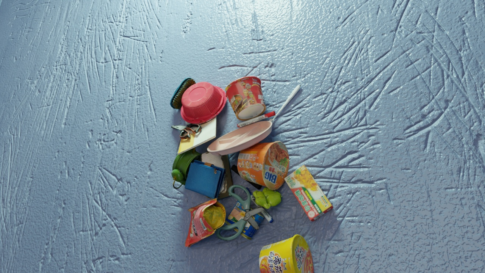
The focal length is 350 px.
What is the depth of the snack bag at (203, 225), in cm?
111.1
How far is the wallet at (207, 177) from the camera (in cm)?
115.1
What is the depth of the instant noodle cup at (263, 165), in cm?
109.3
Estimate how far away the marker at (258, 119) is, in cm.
121.8
